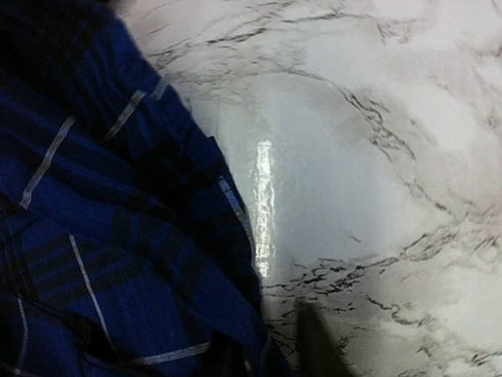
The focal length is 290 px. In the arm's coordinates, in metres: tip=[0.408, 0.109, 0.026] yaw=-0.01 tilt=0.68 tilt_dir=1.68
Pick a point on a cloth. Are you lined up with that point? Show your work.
Cloth: at (127, 273)
Where the gripper would land if lowered vertically: (267, 313)
Gap right in the image ≈ -0.057 m
Gap up in the image ≈ 0.015 m
Image right, in the arm's axes = (cos(yaw), sin(yaw)) = (cos(-0.01), sin(-0.01)) = (1.000, -0.010)
Image up, in the arm's axes = (-sin(yaw), cos(yaw)) = (0.010, 1.000)
Move = gap right · image right + gap up · image up = -0.057 · (1.000, -0.010) + 0.015 · (0.010, 1.000) = (-0.057, 0.016) m
New position = tip + move = (0.408, 0.109) + (-0.057, 0.016) = (0.351, 0.125) m
Length of the move = √((-0.057)² + 0.016²) = 0.059 m
Lined up (within 0.02 m)? 0.059 ≥ 0.02, so no
